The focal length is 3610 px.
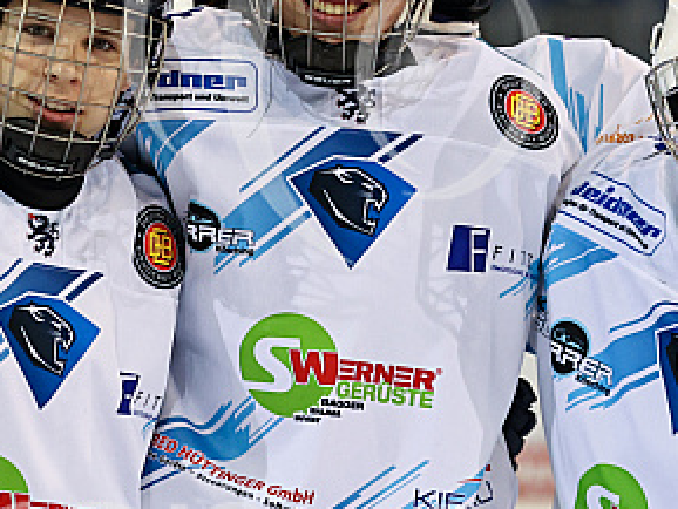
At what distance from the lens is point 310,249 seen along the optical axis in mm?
4360

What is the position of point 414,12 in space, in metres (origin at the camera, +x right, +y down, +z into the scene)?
(0.09, -0.29, 4.37)

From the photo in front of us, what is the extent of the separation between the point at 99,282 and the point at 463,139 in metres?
0.62

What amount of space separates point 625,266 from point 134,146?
2.51ft

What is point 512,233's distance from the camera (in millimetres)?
4409

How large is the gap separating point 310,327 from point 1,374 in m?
0.51

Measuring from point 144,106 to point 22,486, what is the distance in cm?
60

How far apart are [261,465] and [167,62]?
1.75 feet

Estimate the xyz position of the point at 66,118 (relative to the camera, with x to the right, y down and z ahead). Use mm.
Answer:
(-296, -148, 3929)

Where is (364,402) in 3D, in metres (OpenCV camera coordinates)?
(0.03, 0.18, 4.32)

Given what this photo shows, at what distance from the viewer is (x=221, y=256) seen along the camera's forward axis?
14.4 ft

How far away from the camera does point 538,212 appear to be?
444 centimetres

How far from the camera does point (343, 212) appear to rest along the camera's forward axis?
4.38 metres

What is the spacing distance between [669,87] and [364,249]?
60 centimetres

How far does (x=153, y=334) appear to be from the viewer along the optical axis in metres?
4.17

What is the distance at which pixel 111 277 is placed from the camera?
4.11 m

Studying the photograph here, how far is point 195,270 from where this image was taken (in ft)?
14.5

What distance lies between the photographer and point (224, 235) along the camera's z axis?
4.39 m
